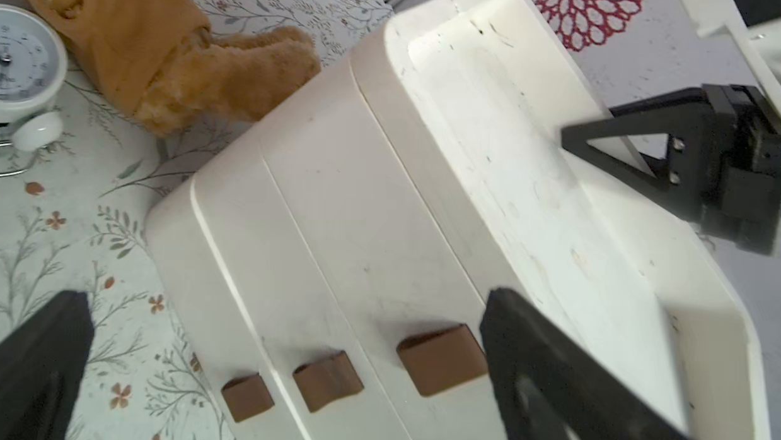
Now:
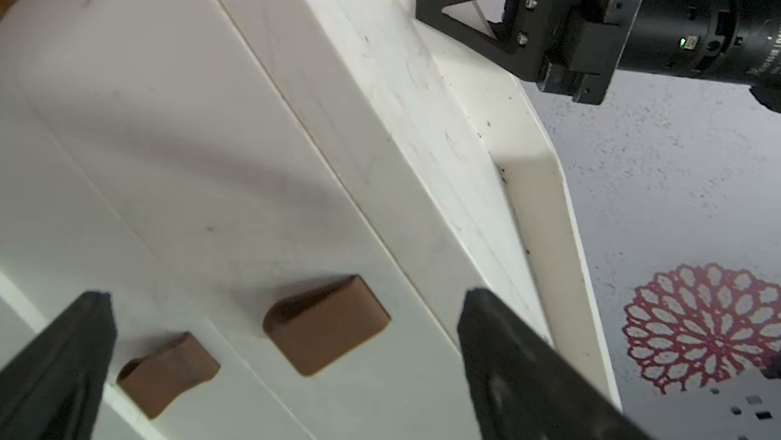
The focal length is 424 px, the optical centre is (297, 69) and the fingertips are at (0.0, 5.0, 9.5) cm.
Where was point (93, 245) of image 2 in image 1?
[290, 271]
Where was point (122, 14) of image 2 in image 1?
[327, 121]
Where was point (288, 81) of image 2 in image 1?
[420, 179]
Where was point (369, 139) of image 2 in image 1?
[469, 221]
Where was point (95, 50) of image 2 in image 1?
[312, 145]
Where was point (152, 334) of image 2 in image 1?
[319, 347]
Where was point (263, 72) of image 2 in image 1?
[405, 171]
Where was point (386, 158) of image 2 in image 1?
[481, 236]
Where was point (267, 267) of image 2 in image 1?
[402, 307]
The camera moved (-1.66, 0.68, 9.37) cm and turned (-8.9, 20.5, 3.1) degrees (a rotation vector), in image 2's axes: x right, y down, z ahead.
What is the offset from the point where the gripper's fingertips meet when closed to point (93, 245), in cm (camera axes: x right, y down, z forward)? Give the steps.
In image 1: (290, 271)
Lens distortion: small, but non-square pixels can throw off triangulation
Estimated depth ≈ 14.9 cm
Right of the camera ≈ -7.1 cm
Down from the camera ≈ 5.8 cm
Offset = (right, down, depth) − fingertips = (-7.1, 5.8, 14.9) − (0.0, 5.0, 9.5) = (-7.1, 0.8, 5.4) cm
Is that point where the fingertips would close? no
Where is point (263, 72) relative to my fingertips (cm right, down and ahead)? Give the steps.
In image 1: (405, 171)
Lens distortion: small, but non-square pixels can throw off triangulation
Estimated depth ≈ 10.9 cm
Right of the camera = (x − centre x) × depth ÷ focal length = (263 − 297) × 10.9 ÷ 424 = -0.9 cm
Down from the camera = (y − centre y) × depth ÷ focal length = (72 − 69) × 10.9 ÷ 424 = 0.1 cm
Offset = (right, down, depth) − fingertips = (-0.9, 0.1, 10.9) − (0.0, 5.0, 9.5) = (-0.9, -4.9, 1.4) cm
Is that point where the fingertips would close? no
